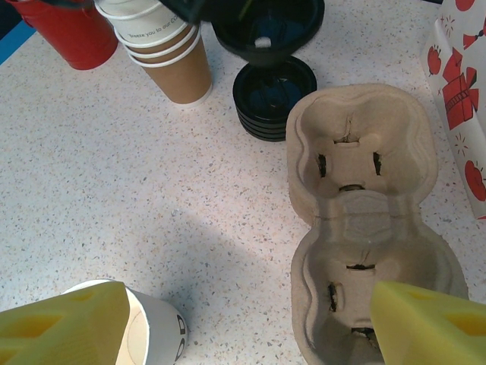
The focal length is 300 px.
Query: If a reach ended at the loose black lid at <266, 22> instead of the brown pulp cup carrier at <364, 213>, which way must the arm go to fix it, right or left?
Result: right
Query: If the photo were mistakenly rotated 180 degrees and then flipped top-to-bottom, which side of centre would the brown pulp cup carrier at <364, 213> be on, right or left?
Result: left
